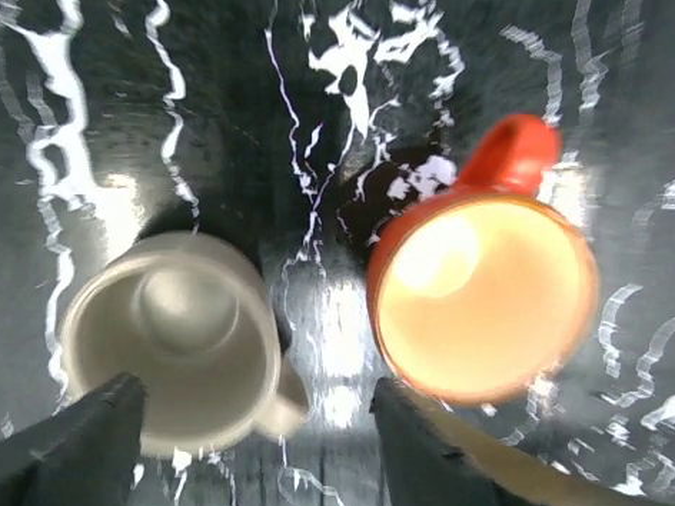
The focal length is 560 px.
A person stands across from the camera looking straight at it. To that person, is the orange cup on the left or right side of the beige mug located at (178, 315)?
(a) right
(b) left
b

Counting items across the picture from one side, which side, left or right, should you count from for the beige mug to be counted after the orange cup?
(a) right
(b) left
a

